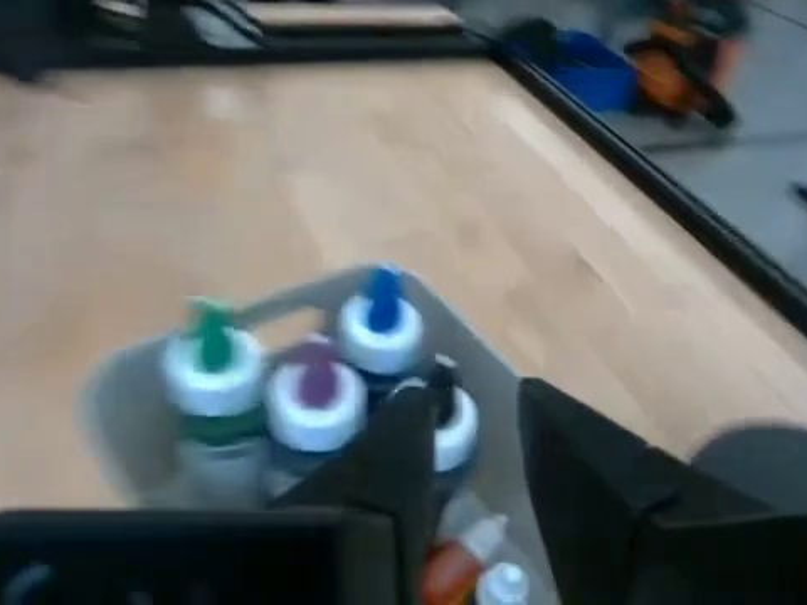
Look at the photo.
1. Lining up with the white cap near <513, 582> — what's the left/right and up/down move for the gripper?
3 centimetres to the right, 13 centimetres down
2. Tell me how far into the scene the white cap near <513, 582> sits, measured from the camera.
22 centimetres
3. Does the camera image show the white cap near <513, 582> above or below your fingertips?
below
